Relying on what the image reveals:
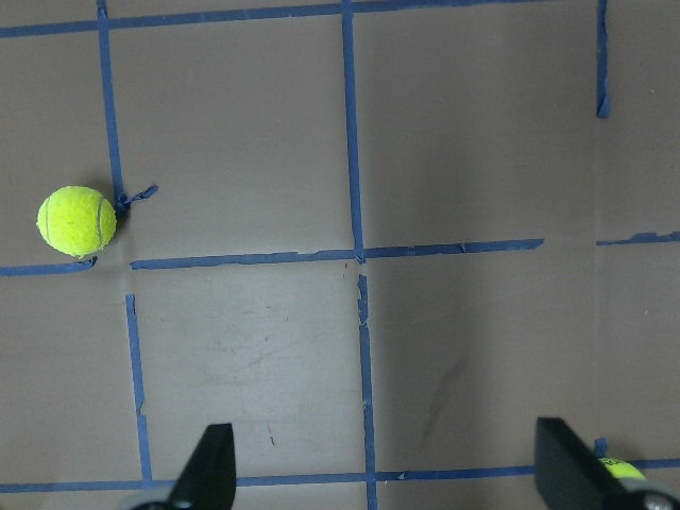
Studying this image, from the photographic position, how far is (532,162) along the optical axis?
48.8 centimetres

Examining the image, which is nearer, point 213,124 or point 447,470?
point 213,124

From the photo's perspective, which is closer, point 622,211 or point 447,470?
point 622,211

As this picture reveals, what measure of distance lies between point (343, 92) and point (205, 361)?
31.1 cm

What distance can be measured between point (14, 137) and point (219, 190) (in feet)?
0.71

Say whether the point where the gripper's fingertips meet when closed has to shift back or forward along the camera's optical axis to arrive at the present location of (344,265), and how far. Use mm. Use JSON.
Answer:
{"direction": "forward", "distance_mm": 342}

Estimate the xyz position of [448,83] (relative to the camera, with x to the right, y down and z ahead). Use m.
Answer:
(0.102, -0.167, 0.482)

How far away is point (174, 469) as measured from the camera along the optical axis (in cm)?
53.1

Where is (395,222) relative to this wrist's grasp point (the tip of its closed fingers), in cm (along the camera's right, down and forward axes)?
(4.0, -9.0, 33.7)

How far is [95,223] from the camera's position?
0.45 m

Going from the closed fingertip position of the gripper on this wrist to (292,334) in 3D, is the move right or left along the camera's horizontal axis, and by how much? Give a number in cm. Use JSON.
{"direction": "left", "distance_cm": 6.6}

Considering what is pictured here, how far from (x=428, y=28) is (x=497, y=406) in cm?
38.9

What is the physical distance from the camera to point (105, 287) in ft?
1.68

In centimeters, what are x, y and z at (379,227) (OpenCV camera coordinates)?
(3.6, -2.7, 49.8)

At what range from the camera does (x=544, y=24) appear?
0.47m

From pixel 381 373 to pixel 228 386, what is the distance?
0.16 m

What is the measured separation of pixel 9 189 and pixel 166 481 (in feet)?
1.15

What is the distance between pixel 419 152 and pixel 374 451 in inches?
12.43

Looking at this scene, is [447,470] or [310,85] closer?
[310,85]

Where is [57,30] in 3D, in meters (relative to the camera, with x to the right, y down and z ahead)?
(-0.284, -0.222, 0.484)

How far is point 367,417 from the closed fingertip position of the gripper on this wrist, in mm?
377

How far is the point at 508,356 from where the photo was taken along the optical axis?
0.51 metres

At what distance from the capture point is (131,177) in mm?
499

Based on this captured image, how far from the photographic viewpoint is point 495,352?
509 millimetres

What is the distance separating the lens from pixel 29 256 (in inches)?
20.06
